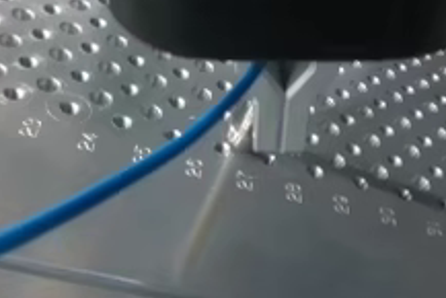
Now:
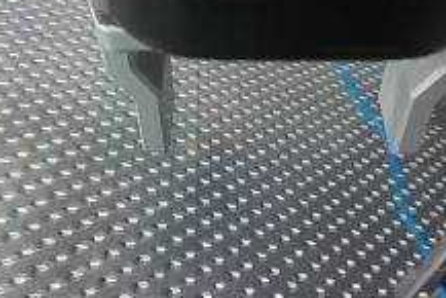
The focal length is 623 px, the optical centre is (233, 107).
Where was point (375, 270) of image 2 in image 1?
hidden
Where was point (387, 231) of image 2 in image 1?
hidden
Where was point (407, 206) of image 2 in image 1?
out of view
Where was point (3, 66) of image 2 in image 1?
out of view
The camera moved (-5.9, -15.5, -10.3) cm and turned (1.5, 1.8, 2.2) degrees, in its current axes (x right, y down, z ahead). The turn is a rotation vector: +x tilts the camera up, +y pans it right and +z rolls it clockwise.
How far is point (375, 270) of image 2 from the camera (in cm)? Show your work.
Same point in image 1: hidden, so can't triangulate
Estimated depth ≈ 45.8 cm
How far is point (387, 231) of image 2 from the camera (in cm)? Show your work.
Same point in image 1: hidden, so can't triangulate
Estimated depth ≈ 49.2 cm
